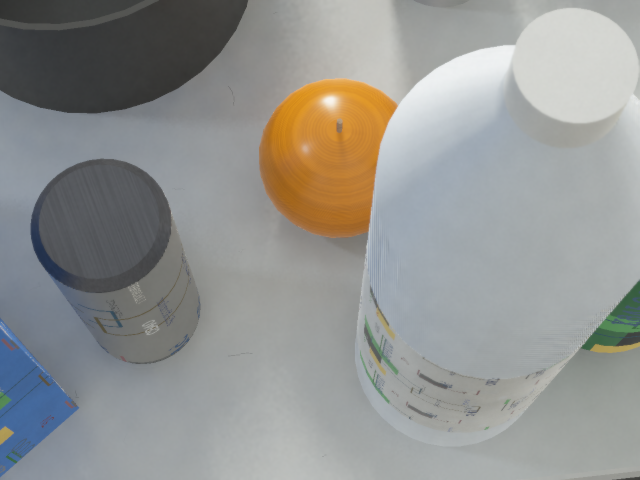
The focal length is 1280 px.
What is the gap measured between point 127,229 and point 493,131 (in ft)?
0.624

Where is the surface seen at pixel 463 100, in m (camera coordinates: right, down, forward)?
(0.039, -0.038, 0.346)

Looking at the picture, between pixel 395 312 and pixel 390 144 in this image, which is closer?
pixel 390 144

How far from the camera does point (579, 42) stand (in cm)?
30.6

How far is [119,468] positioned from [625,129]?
0.331m

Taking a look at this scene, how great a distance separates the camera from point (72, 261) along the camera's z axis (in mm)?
474

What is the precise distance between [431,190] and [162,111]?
30.8 centimetres

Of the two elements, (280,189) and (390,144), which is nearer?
(390,144)

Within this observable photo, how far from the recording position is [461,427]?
53.7 centimetres

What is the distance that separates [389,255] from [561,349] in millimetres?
69

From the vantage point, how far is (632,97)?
0.368 metres

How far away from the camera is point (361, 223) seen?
0.577 metres

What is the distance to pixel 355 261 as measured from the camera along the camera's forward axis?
0.614 meters

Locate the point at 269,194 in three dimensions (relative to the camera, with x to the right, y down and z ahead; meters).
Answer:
(-0.023, -0.021, 0.587)

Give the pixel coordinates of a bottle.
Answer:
[500, 227]

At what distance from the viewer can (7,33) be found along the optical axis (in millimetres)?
554

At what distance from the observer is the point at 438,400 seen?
1.616 feet

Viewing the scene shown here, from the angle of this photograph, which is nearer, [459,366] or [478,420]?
[459,366]
